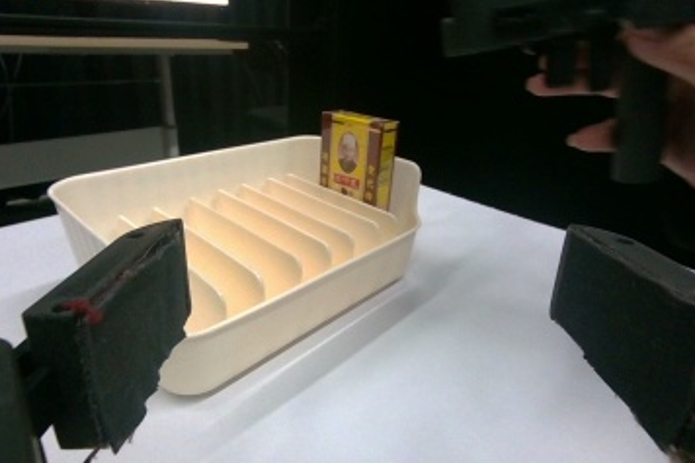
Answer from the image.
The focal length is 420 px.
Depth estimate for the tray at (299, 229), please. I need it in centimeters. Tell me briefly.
The tray at (299, 229) lies at roughly 27.8cm from the camera.
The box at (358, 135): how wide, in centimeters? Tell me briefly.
Measured across, the box at (358, 135) comes to 6.1cm.
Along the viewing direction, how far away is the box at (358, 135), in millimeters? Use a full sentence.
The z-distance from the camera to the box at (358, 135) is 324mm.
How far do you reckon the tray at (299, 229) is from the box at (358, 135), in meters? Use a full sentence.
In the real scene, the tray at (299, 229) and the box at (358, 135) are separated by 0.094m, point to point.
